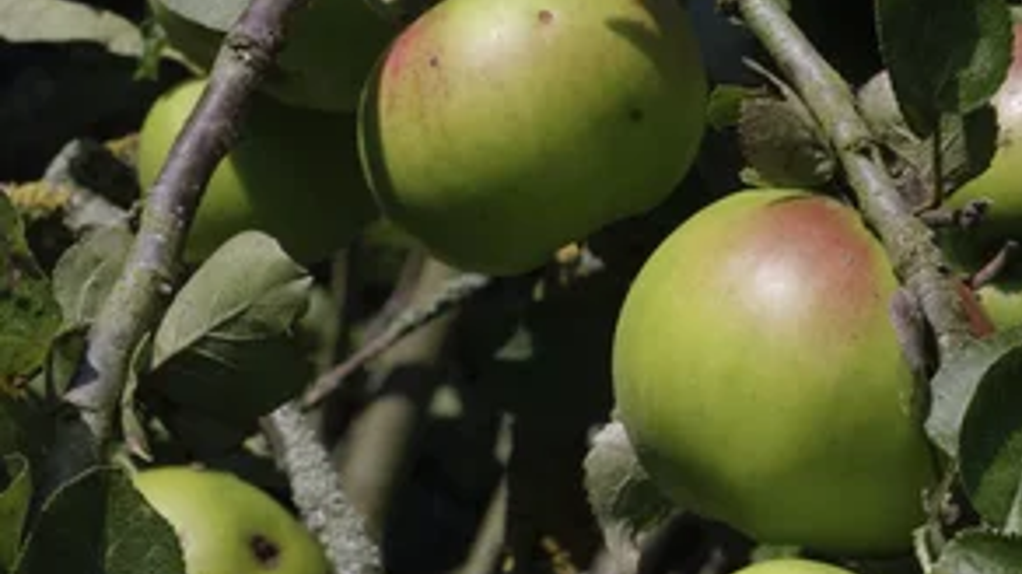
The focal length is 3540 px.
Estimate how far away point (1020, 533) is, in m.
0.649
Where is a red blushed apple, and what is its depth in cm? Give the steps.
Pixel: (775, 376)
Endpoints: (705, 211), (855, 554)
Apparent size = √((855 − 705)² + (554 − 211)²) = 374 px
True size ≈ 7.4 cm
Distance from the camera = focal length × true size / apparent size = 3540 × 7.4 / 374 = 70.0 cm
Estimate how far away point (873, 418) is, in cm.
69.2
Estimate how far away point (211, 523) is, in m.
0.810
